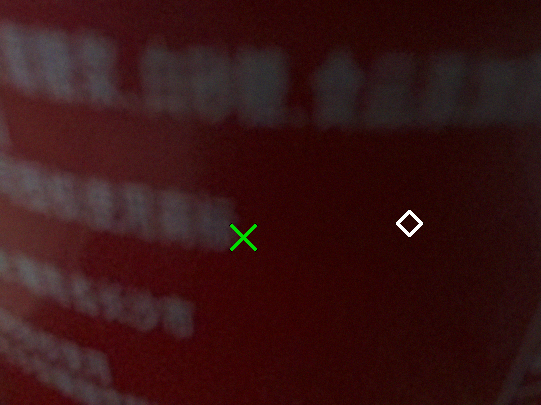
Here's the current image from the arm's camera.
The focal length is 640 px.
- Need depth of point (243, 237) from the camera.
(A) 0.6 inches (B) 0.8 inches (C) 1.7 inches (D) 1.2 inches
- C
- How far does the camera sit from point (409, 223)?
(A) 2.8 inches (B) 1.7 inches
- B
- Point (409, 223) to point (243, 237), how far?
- 0.4 inches.
